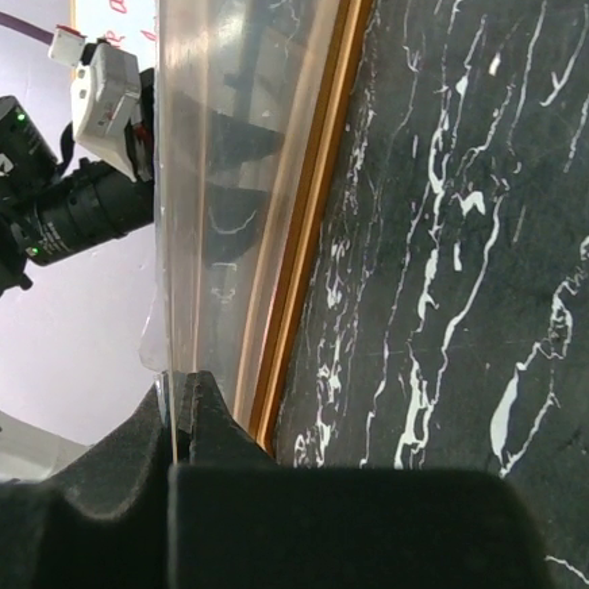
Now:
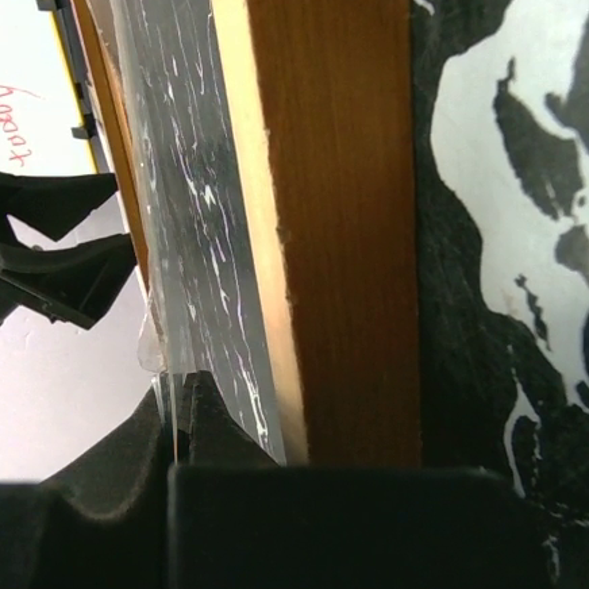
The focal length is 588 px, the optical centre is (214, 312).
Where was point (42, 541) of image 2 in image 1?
on the gripper
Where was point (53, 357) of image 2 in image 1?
[110, 281]
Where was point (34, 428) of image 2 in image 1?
[66, 341]
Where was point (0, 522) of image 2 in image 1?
on the gripper
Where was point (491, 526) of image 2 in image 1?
on the gripper
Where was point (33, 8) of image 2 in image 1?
out of view
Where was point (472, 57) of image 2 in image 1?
out of view
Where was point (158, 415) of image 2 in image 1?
on the gripper
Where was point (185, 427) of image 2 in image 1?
on the gripper
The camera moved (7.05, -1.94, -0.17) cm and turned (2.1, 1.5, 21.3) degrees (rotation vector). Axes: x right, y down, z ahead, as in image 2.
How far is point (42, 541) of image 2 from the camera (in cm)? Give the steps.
In image 1: it moves with the camera, so can't triangulate
Estimated depth: about 3.6 cm
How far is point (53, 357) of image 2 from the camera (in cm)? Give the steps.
In image 1: (110, 281)
Lens distortion: small
Corrected for the turn = (110, 281) rotated by (-2.1, -1.5, -21.3) degrees = (94, 345)
Disparity in x = 94 - 53 = 41 px
Pixels from centre = 94 - 214 = -120 px
Depth = (focal length * move right - pixels from centre * move ahead) / disparity = (588 * 7.05 - (-120) * (-0.17)) / 41 = (4145.4 - 20.4) / 41 = 4125 / 41 = 100.6 cm
